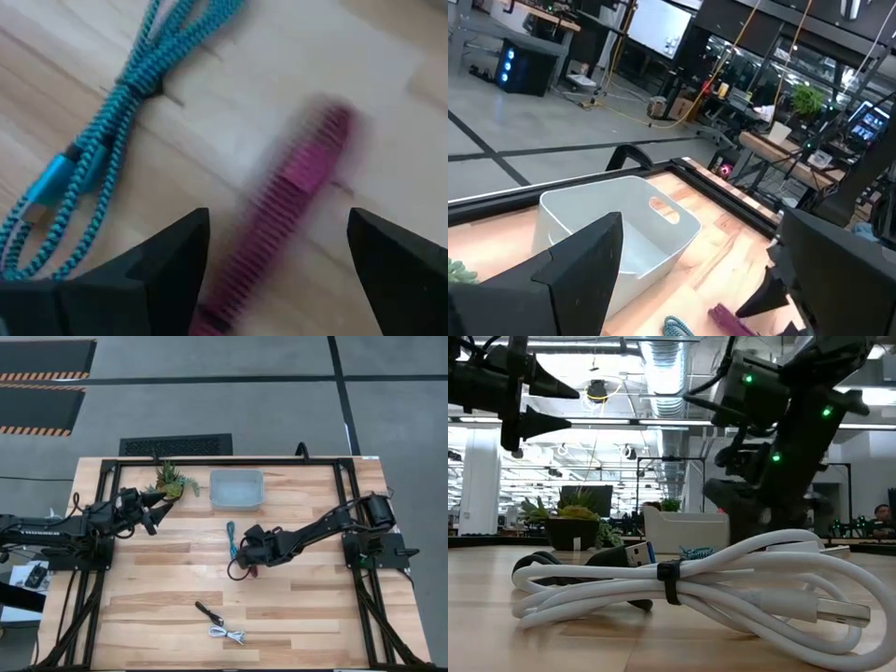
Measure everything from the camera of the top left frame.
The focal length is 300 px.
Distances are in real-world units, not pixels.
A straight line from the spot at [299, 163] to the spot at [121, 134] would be 6.8 centimetres long.
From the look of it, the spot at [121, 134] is 11.8 centimetres from the camera.
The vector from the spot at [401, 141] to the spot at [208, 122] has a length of 7.9 centimetres.
